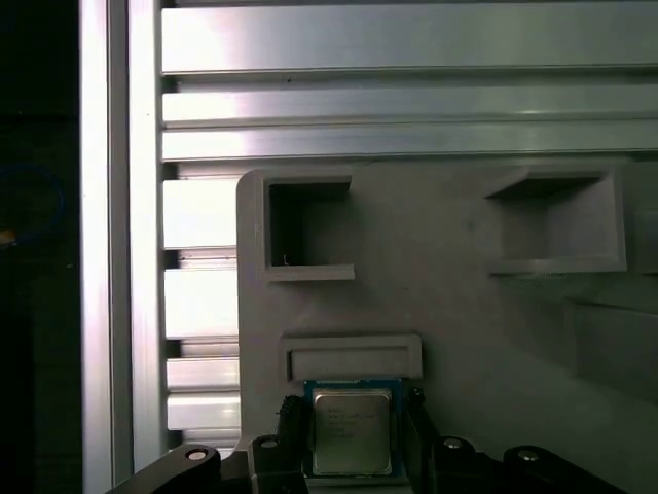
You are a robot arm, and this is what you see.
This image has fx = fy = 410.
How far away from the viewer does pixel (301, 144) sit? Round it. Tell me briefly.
Roughly 19 centimetres.
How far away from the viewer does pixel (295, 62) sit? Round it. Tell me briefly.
Roughly 19 centimetres.
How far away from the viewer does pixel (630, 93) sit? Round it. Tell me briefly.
Roughly 19 centimetres.
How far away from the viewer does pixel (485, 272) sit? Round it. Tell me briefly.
Roughly 18 centimetres.
